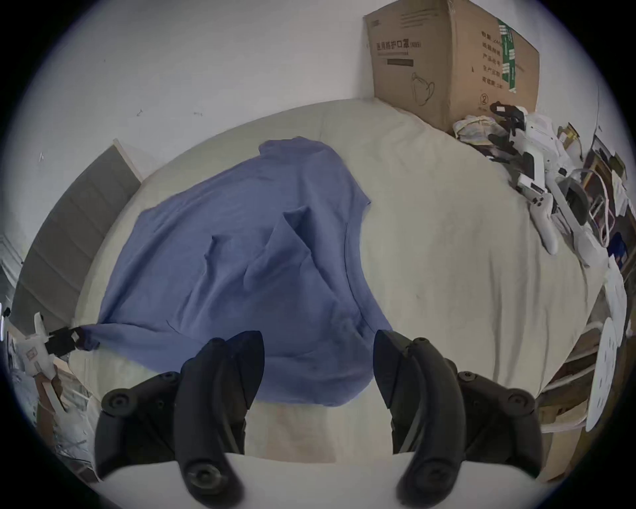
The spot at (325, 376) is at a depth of 156 mm.
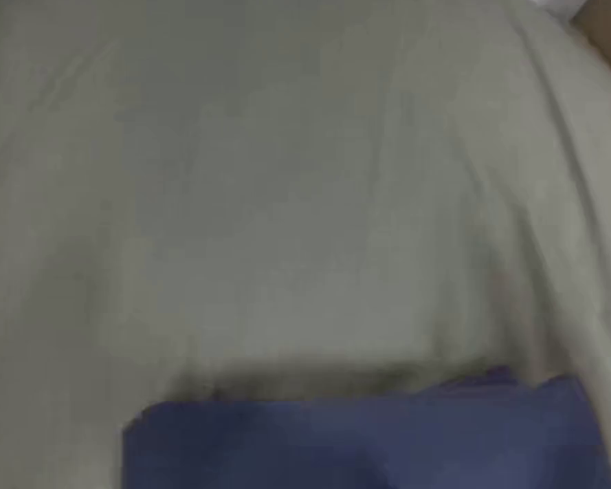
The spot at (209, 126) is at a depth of 274 mm.
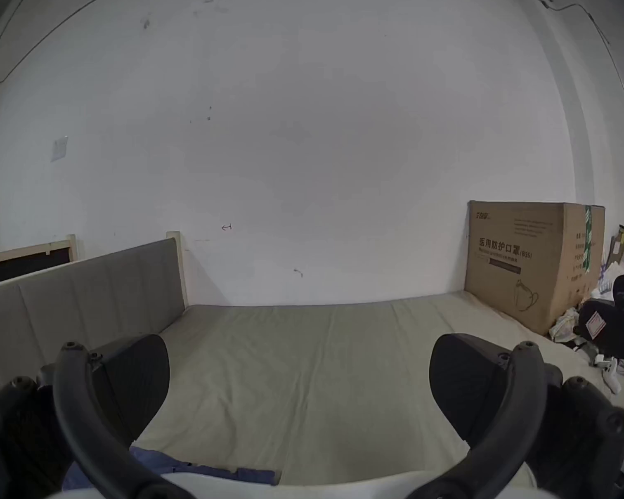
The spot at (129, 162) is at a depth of 954 mm.
